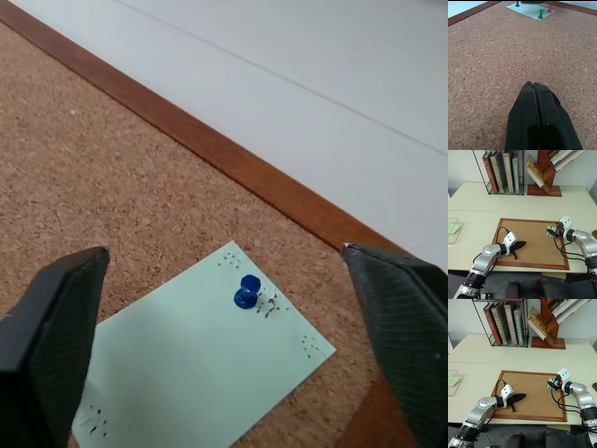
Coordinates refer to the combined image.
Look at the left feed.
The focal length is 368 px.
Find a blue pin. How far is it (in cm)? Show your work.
Position in the image: (247, 292)
Edge pixels: (242, 307), (255, 276)
Span in the image = √((255 - 242)² + (307 - 276)²) = 34 px
Real span ≈ 1.1 cm
Distance from the camera = focal length × real span / span in the image = 368 × 1.1 / 34 = 11.9 cm
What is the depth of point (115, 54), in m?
0.218
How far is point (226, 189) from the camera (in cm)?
15.3
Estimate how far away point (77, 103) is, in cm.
18.4
